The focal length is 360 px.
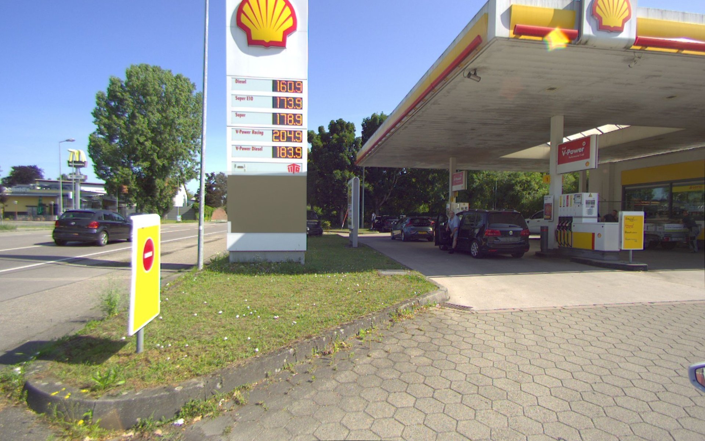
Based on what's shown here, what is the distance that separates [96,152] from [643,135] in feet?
234

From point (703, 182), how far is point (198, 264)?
2216 cm

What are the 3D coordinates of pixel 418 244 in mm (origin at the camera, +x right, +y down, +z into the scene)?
(2504, 833, 14380)

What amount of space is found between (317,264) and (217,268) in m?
2.30

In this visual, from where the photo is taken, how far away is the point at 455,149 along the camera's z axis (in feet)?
68.3

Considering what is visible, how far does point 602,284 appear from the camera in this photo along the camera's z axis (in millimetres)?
6997

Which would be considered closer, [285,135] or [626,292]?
[626,292]

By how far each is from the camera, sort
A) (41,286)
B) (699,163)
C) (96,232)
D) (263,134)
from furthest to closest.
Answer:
(699,163) > (96,232) > (263,134) > (41,286)

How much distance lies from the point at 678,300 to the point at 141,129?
2572 inches

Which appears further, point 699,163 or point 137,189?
point 137,189

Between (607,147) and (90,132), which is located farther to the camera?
(90,132)

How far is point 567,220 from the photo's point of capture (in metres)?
11.9

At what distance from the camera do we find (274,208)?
933cm

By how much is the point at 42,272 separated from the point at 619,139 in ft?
73.2

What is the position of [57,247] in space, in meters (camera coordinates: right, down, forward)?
(-9.63, 0.74, 11.70)

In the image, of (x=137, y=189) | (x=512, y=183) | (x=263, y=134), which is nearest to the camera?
(x=263, y=134)

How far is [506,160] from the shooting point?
80.5 feet

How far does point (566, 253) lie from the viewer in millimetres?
11549

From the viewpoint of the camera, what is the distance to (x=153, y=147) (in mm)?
57816

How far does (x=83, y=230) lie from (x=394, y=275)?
1240 centimetres

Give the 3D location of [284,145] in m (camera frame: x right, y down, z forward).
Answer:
(-1.80, -1.91, 9.27)

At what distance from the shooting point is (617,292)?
250 inches

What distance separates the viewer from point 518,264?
9392 mm
